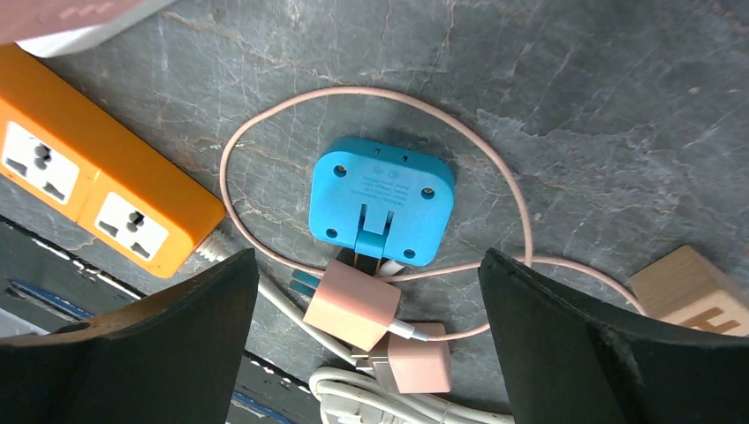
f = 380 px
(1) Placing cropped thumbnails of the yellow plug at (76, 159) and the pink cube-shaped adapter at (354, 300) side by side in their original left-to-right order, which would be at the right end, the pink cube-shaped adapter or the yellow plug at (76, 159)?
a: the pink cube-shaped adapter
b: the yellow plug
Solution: a
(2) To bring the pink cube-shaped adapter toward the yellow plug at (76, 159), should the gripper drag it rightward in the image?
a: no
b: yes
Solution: a
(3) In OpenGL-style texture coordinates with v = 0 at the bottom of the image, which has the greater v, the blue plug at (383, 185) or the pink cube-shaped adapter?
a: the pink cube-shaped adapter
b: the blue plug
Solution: b
